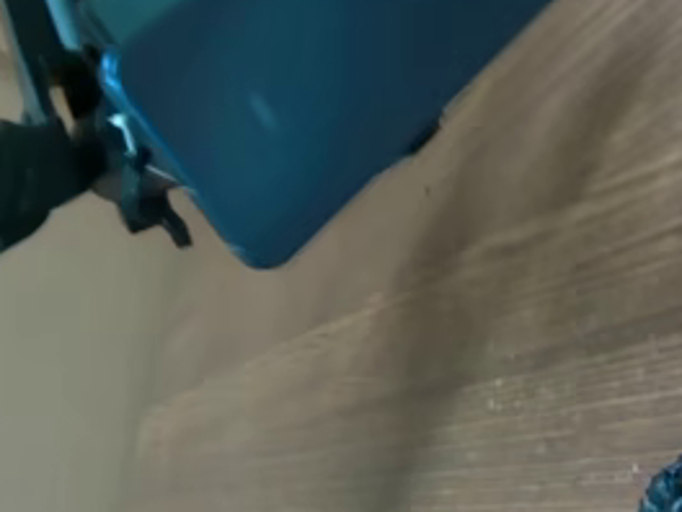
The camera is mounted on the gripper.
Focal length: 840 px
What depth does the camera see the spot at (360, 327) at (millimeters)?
around 581 millimetres
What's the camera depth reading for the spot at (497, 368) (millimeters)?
around 432 millimetres
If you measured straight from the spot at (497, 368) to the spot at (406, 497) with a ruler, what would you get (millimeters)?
around 92 millimetres
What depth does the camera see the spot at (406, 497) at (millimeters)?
around 465 millimetres
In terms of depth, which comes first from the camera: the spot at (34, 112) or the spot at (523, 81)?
the spot at (34, 112)
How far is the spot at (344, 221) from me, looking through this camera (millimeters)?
around 664 millimetres
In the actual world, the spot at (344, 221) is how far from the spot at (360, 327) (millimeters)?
around 112 millimetres
